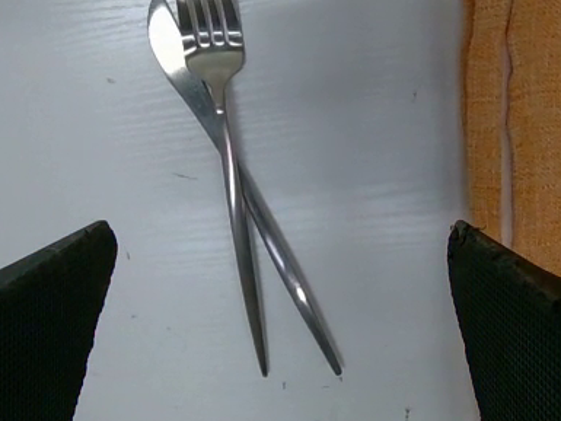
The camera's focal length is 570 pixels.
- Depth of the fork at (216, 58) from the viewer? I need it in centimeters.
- It's about 25 centimeters away.
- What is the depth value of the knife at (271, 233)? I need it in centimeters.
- 29 centimeters, roughly.
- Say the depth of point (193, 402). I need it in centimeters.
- Roughly 34 centimeters.
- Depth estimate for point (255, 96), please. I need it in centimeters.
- About 26 centimeters.
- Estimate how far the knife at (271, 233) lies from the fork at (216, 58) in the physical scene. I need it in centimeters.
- approx 9 centimeters
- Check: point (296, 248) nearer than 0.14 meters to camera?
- No.
